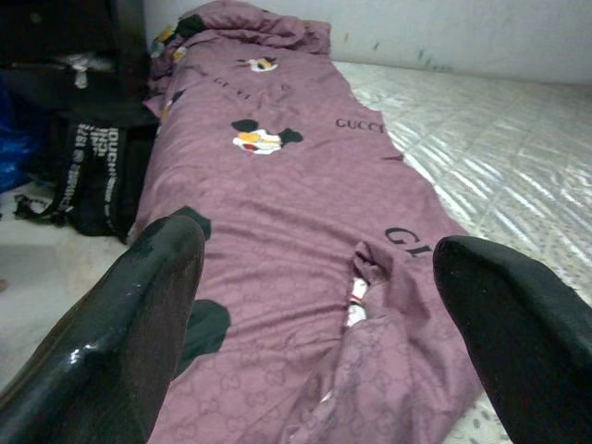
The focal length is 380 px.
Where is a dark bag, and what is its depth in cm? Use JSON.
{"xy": [105, 141], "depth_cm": 93.8}
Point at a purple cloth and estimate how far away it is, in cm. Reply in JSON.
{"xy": [268, 145], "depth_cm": 67.6}
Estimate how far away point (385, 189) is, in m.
0.59
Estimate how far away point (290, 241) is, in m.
0.44
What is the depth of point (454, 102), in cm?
114.4
